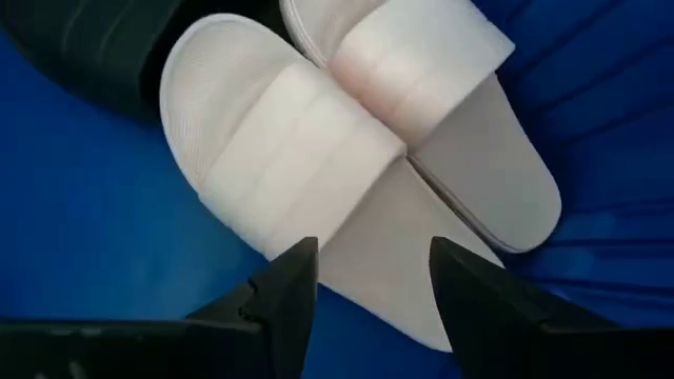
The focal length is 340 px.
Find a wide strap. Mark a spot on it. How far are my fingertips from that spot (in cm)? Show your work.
Where the fingertips would meet: at (371, 252), depth: about 11.0 cm
Wide strap: at (310, 152), depth: about 16.9 cm
Forward = object depth - fingertip depth = 16.9 - 11.0 = 5.9 cm
Right of the fingertips: about -2.5 cm
Down from the fingertips: about -3.9 cm
Distance = sqrt(forward^2 + right^2 + down^2) = sqrt(5.9^2 + (-2.5)^2 + (-3.9)^2) = 7.5 cm
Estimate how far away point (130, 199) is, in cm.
22.7
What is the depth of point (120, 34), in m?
0.200
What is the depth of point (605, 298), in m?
0.183
